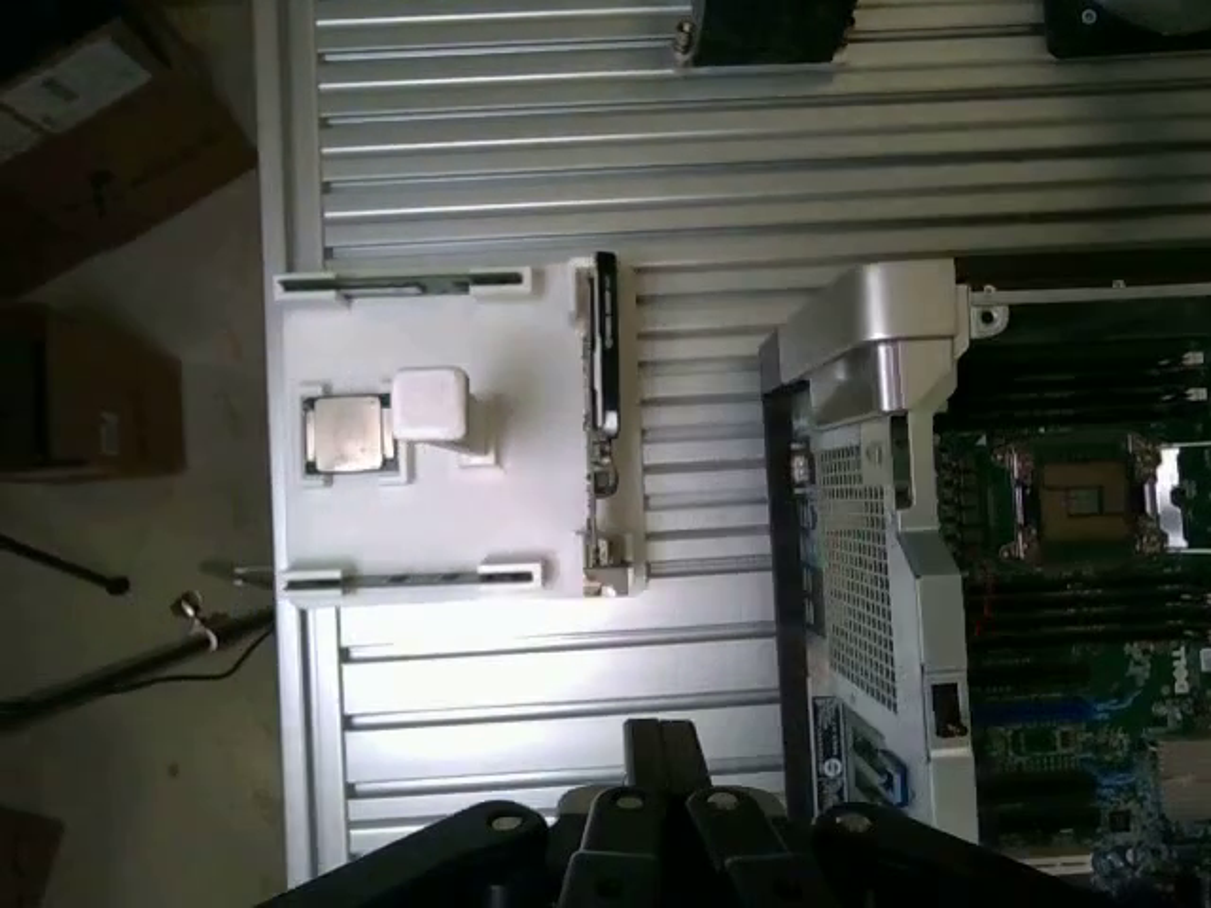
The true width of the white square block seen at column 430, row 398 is 0.029 m.
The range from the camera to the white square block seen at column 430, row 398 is 0.289 m.
